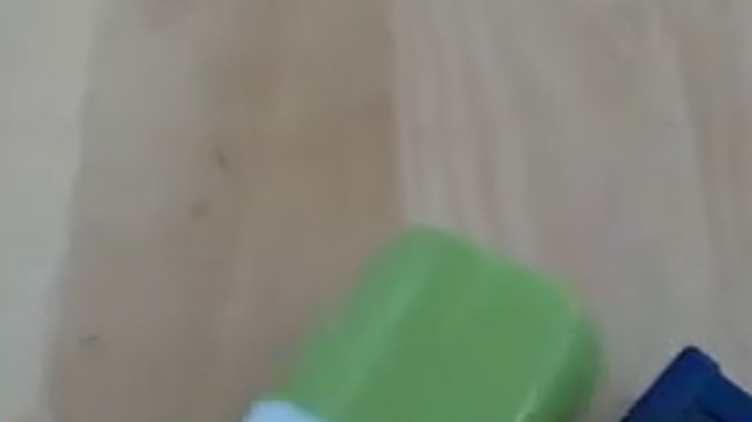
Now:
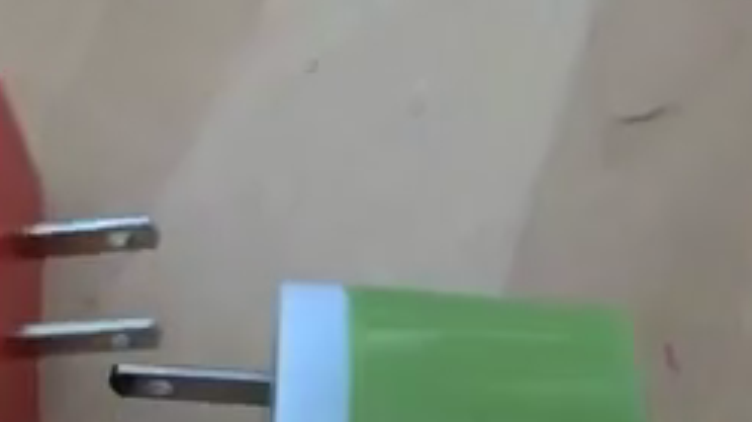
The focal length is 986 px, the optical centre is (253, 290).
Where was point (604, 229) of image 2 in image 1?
[155, 85]
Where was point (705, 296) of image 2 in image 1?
[242, 115]
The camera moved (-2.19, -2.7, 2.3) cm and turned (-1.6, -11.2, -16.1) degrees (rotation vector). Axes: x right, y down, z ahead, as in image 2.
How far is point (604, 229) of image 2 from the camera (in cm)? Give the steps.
In image 1: (155, 85)
Lens distortion: small
Corrected for the turn = (155, 85) rotated by (1.6, 11.2, 16.1) degrees = (411, 63)
Parallax in x = 411 − 604 = -193 px
Pixels from centre = 411 − 253 = 158 px
Depth = (focal length × move right − pixels from centre × move ahead) / parallax = (986 × (-2.19) − 158 × 2.3) / (-193) = (-2159.34 − 363.4) / (-193) = -2522.74 / (-193) = 13.1 cm
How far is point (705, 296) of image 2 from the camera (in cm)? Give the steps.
In image 1: (242, 115)
Lens distortion: small
Corrected for the turn = (242, 115) rotated by (1.6, 11.2, 16.1) degrees = (490, 114)
Parallax in x = 490 − 705 = -215 px
Pixels from centre = 490 − 253 = 237 px
Depth = (focal length × move right − pixels from centre × move ahead) / parallax = (986 × (-2.19) − 237 × 2.3) / (-215) = (-2159.34 − 545.1) / (-215) = -2704.44 / (-215) = 12.6 cm
